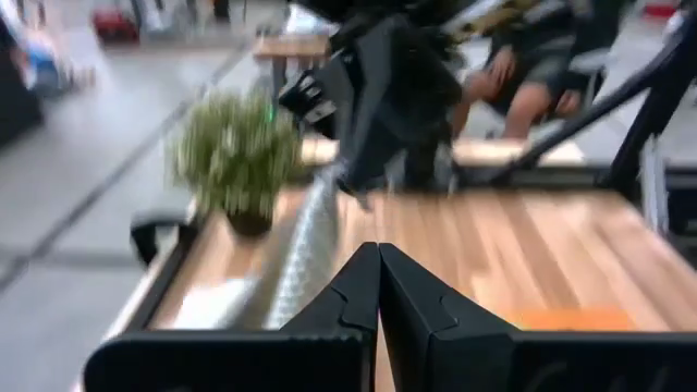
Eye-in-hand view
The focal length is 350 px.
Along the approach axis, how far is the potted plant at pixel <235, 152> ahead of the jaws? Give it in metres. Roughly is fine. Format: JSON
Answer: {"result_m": 0.32}
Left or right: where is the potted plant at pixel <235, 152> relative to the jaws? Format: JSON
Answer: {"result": "left"}
